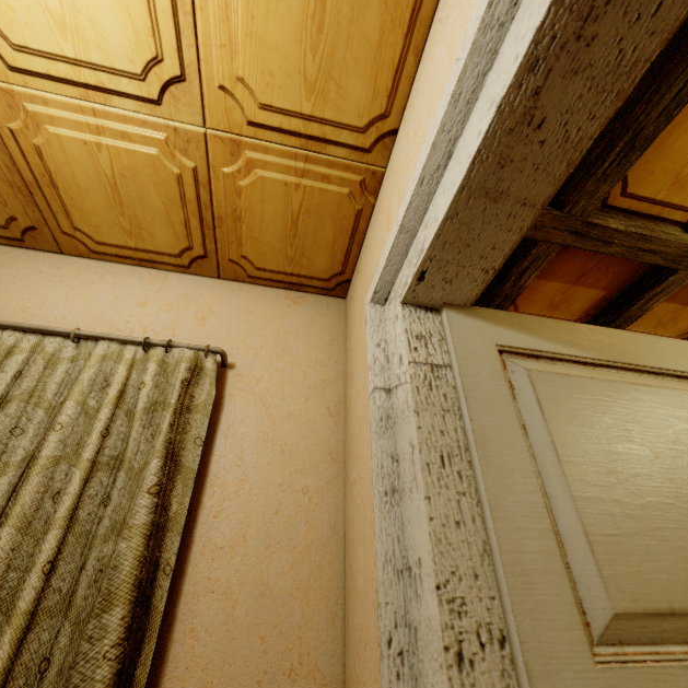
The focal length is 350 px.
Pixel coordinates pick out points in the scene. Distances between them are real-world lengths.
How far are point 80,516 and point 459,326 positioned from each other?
140 cm

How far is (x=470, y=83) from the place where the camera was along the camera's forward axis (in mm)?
729

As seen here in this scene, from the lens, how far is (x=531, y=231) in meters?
1.66

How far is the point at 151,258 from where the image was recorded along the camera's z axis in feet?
6.46

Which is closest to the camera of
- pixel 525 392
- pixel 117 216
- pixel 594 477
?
pixel 594 477

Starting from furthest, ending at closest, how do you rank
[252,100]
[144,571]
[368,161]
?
[368,161] > [252,100] > [144,571]

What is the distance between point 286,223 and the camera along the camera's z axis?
1.78 m

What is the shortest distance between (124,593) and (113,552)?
0.12m

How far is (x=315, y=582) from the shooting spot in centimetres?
131

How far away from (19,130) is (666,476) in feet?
8.26

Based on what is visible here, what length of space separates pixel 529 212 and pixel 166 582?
5.03 ft

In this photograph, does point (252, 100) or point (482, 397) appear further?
point (252, 100)

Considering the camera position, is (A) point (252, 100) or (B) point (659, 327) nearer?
(A) point (252, 100)

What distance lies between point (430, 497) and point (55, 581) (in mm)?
1205

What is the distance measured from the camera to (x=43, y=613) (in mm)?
1041

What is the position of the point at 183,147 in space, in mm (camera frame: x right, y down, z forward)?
(-681, -834, 1490)

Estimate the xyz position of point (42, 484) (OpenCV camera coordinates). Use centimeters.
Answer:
(-106, 49, 123)

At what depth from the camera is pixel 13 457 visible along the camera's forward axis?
1.29 meters

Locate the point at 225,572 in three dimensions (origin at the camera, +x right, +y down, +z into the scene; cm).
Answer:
(-43, 83, 127)

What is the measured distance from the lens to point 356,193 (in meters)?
1.65

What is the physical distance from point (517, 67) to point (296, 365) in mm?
1479

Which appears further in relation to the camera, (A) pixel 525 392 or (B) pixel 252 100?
(B) pixel 252 100

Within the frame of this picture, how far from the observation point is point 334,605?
1.28 m
